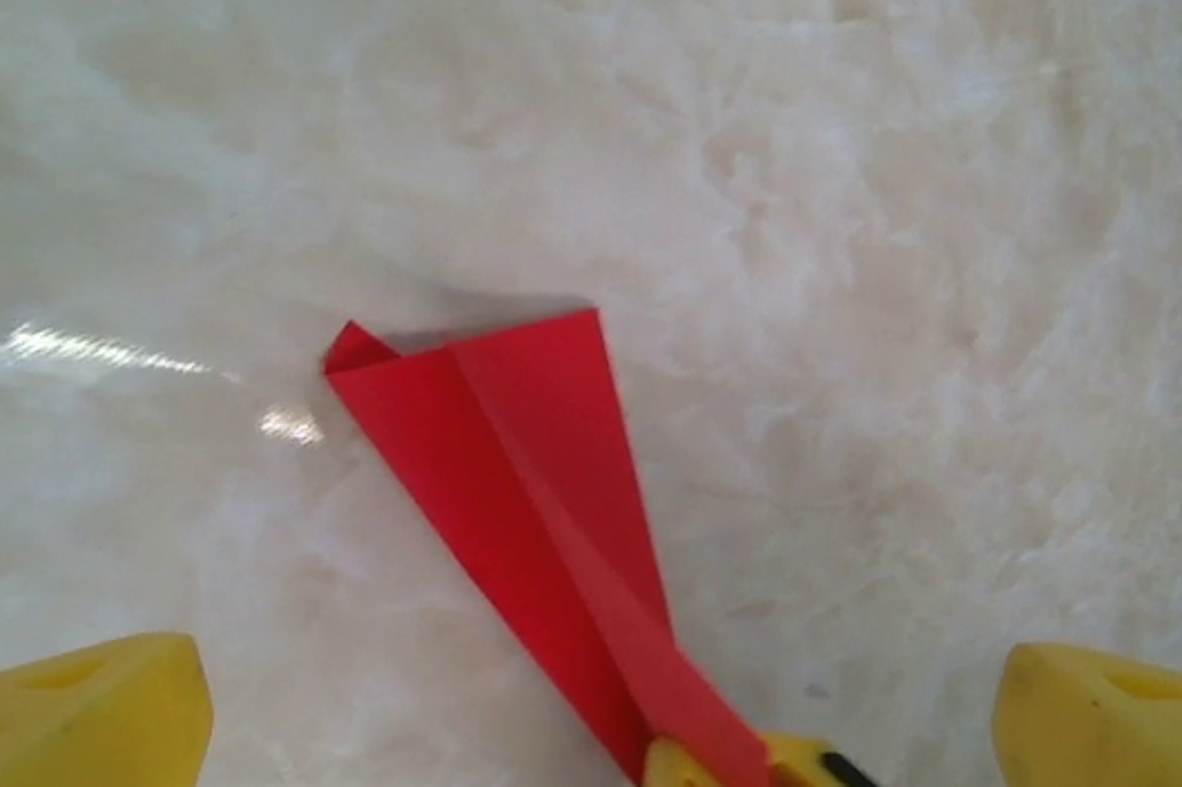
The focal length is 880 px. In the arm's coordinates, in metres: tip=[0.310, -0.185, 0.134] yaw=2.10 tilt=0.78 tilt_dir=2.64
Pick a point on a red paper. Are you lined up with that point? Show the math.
Red paper: pixel (500, 426)
Going straight down, the gripper lands at: (234, 486)
Offset right in the picture ≈ 0.064 m
Offset up in the picture ≈ 0.008 m
Picture right, in the arm's axes = (cos(yaw), sin(yaw)) = (cos(2.10), sin(2.10)) = (-0.505, 0.863)
Picture up, in the arm's axes = (-sin(yaw), cos(yaw)) = (-0.863, -0.505)
Move = offset right * picture right + offset up * picture up = 0.064 * (-0.505, 0.863) + 0.008 * (-0.863, -0.505) = (-0.039, 0.051) m
New position = tip + move = (0.310, -0.185) + (-0.039, 0.051) = (0.271, -0.134) m
Length of the move = sqrt((-0.039)^2 + 0.051^2) = 0.064 m
Lined up (within 0.02 m)? 0.064 >= 0.02, so no
